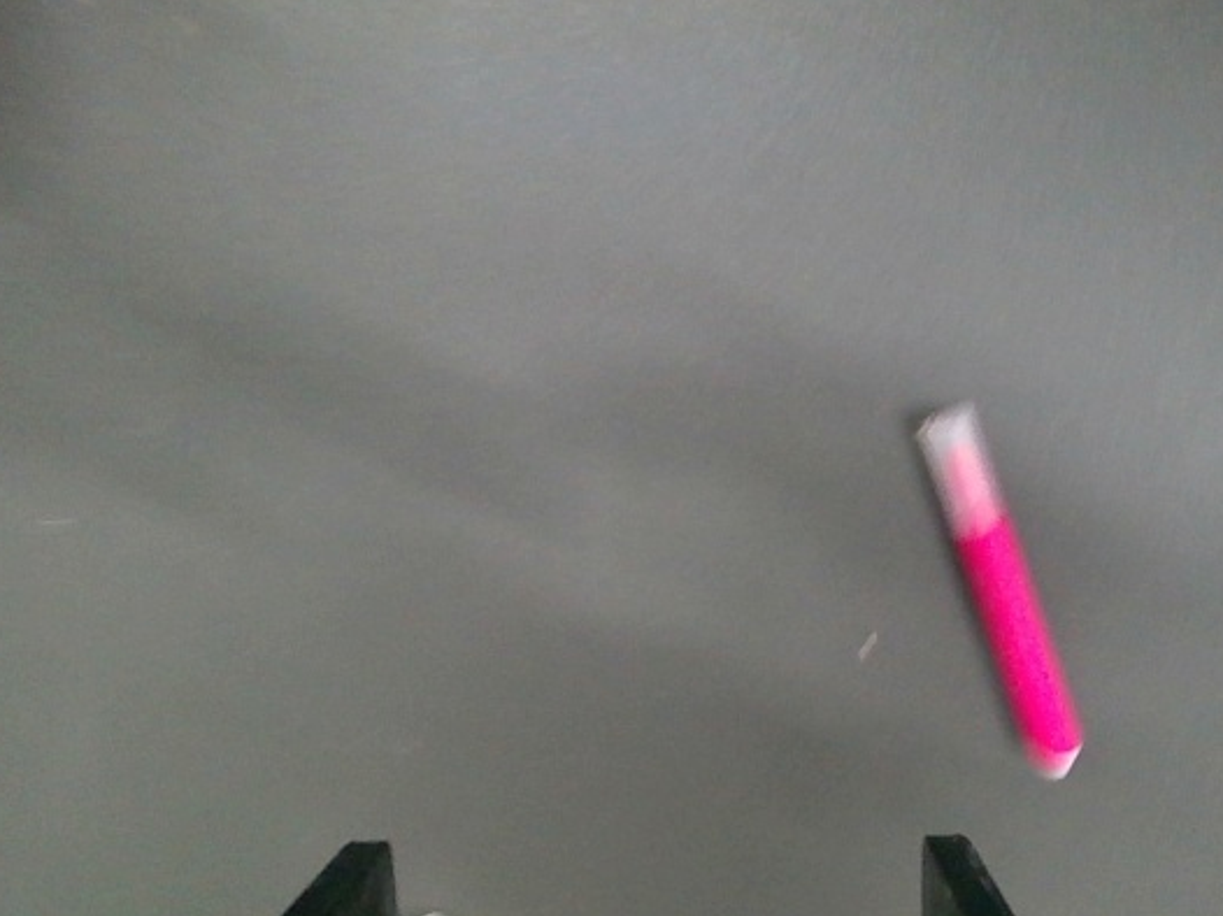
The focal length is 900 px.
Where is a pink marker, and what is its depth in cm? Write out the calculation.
Location: (987, 545)
Edges: (977, 603), (1034, 583)
Size in pixels = √((1034 - 977)² + (603 - 583)²) = 60 px
Actual size ≈ 1.9 cm
Distance = focal length · actual size / size in pixels = 900 · 1.9 / 60 = 28.5 cm
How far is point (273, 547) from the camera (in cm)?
29.7
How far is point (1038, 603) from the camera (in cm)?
29.5
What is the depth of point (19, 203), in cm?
25.6
